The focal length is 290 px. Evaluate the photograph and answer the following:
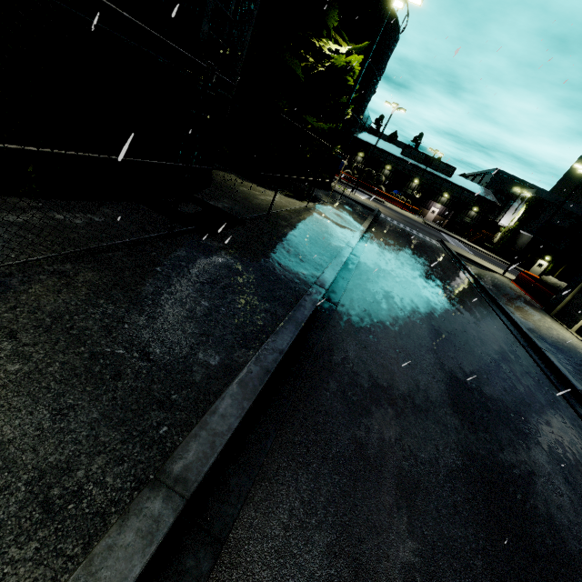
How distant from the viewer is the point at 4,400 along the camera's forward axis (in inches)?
96.9

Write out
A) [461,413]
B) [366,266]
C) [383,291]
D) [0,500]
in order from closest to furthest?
[0,500] → [461,413] → [383,291] → [366,266]

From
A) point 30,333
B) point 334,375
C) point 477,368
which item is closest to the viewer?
point 30,333

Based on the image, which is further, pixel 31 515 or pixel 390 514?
pixel 390 514

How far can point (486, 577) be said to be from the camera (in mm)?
2930

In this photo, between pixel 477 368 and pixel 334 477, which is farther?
pixel 477 368

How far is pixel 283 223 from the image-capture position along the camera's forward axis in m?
10.9

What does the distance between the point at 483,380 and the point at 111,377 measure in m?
7.44

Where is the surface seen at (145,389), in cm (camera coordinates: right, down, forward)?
(-166, 112, 330)

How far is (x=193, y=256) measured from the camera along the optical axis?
591 cm

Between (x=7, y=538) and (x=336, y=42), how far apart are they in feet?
69.9

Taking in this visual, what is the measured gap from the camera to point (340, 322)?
627 centimetres

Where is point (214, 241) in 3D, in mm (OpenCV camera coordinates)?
(-1812, -1169, 6863)

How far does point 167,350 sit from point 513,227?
56.8 m

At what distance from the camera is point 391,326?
722 cm

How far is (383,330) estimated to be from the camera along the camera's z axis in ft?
22.3

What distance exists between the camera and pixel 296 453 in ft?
10.6

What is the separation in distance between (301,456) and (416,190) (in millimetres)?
62696

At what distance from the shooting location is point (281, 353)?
411cm

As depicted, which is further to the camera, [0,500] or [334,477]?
[334,477]

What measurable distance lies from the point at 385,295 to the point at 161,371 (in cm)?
711

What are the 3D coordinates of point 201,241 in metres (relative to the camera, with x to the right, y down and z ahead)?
(-2.02, -1.12, 6.55)

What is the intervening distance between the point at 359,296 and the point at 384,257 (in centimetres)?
615
